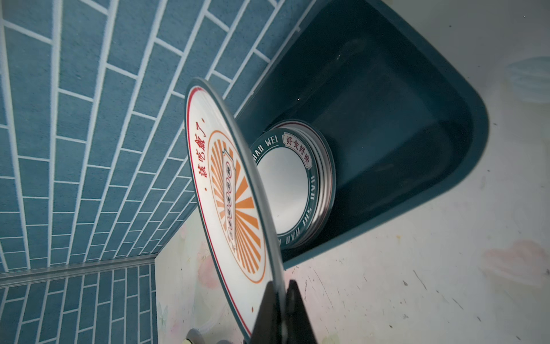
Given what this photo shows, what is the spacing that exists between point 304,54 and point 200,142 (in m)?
0.202

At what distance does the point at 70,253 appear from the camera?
616mm

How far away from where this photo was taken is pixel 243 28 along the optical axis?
28.5 centimetres

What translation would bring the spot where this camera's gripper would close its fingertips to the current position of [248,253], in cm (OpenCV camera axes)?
(-2.4, 0.5, 6.2)

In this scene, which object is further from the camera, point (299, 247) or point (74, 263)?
point (74, 263)

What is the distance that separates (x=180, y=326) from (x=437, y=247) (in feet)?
2.263

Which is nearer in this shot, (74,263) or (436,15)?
(436,15)

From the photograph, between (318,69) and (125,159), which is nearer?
(318,69)

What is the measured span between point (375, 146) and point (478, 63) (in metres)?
0.115

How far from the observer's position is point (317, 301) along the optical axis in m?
0.283

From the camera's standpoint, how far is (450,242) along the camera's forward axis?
19.2 centimetres

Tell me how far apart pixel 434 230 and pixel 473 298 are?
6.0 cm

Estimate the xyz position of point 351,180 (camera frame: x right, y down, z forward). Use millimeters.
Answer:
(99, 1, 264)

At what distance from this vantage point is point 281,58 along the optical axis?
28.4 centimetres

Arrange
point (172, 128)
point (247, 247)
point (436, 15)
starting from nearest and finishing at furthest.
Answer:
point (247, 247)
point (436, 15)
point (172, 128)

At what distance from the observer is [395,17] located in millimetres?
180

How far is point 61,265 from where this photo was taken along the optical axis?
0.656 meters

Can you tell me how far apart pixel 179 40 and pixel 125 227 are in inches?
22.84

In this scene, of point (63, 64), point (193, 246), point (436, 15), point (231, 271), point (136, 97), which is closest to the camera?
point (231, 271)

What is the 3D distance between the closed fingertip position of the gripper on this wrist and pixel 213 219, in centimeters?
13.8

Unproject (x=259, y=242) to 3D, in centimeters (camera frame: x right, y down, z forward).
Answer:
(-1.3, 4.0, 13.3)

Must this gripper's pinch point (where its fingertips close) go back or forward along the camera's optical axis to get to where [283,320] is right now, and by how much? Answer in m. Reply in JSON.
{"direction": "back", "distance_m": 0.022}

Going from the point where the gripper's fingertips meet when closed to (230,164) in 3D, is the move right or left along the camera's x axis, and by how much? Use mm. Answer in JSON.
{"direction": "left", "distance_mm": 35}

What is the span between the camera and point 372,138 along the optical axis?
0.251m

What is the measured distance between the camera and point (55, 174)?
368 mm

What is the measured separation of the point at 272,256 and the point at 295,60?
0.945 ft

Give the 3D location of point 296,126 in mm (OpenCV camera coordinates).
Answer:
(27, -78, 304)
